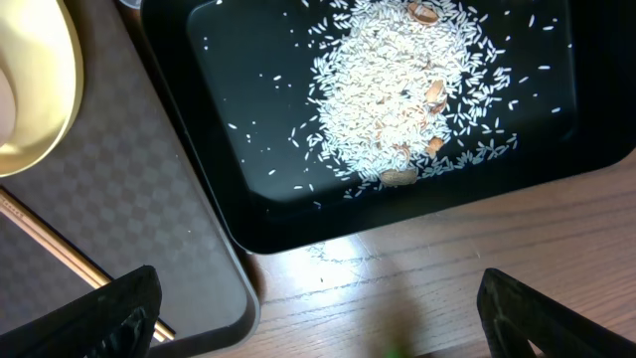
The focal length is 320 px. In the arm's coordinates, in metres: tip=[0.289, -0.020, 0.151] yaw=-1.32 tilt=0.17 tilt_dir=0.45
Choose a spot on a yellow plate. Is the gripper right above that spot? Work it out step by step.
Yellow plate: at (41, 54)
Going straight down, the gripper lands at: (323, 167)
Error right in the image ≈ -0.206 m
Error up in the image ≈ 0.084 m
Image right, in the arm's axes = (cos(yaw), sin(yaw)) = (cos(-1.32), sin(-1.32)) = (0.248, -0.969)
Image up, in the arm's axes = (-sin(yaw), cos(yaw)) = (0.969, 0.248)
Move = error right × image right + error up × image up = -0.206 × (0.248, -0.969) + 0.084 × (0.969, 0.248) = (0.030, 0.220) m
Goal = tip + move = (0.289, -0.020) + (0.030, 0.220) = (0.319, 0.200) m
Distance to move = √(0.030² + 0.220²) = 0.222 m
Lined up (within 0.02 m)? 0.222 ≥ 0.02, so no
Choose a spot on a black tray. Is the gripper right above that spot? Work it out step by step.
Black tray: at (574, 140)
Going straight down, the gripper lands at: (323, 167)
Error right in the image ≈ 0.185 m
Error up in the image ≈ 0.024 m
Image right, in the arm's axes = (cos(yaw), sin(yaw)) = (cos(-1.32), sin(-1.32)) = (0.248, -0.969)
Image up, in the arm's axes = (-sin(yaw), cos(yaw)) = (0.969, 0.248)
Move = error right × image right + error up × image up = 0.185 × (0.248, -0.969) + 0.024 × (0.969, 0.248) = (0.069, -0.173) m
Goal = tip + move = (0.289, -0.020) + (0.069, -0.173) = (0.358, -0.193) m
Distance to move = √(0.069² + (-0.173)²) = 0.186 m
Lined up (within 0.02 m)? 0.186 ≥ 0.02, so no
